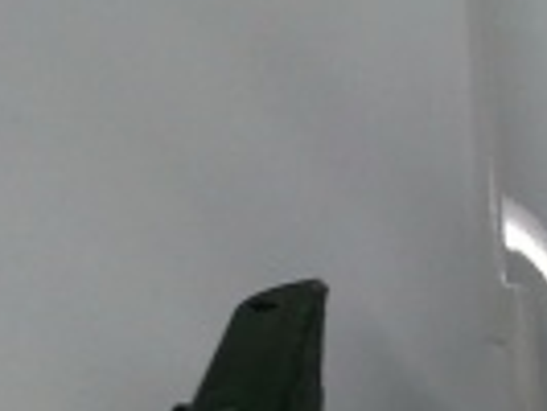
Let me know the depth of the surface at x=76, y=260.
Roughly 14.3 cm from the viewpoint.
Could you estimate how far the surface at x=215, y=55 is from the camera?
Roughly 16.1 cm.
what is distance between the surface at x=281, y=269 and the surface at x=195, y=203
1.8 cm
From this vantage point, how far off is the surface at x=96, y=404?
That's 13.2 cm.
